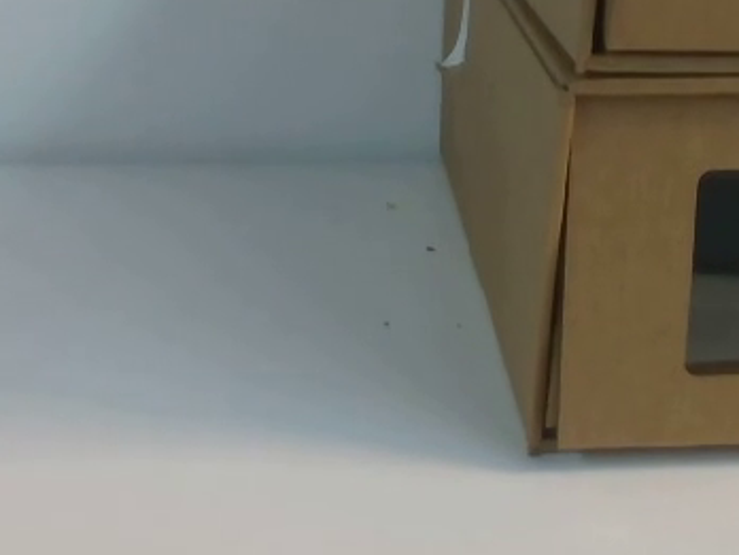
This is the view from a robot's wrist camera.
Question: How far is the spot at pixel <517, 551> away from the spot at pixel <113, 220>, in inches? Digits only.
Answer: 12.6

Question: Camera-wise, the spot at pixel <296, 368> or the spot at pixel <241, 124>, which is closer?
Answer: spot at pixel <296, 368>

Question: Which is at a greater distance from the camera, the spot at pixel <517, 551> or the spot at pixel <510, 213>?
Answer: spot at pixel <510, 213>

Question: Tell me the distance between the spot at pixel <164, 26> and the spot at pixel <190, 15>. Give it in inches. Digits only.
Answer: 0.6

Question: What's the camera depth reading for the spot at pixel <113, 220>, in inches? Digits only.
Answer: 25.7

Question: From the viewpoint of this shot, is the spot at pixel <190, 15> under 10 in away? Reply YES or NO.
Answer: NO

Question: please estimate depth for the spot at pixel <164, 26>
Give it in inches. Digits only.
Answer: 27.9

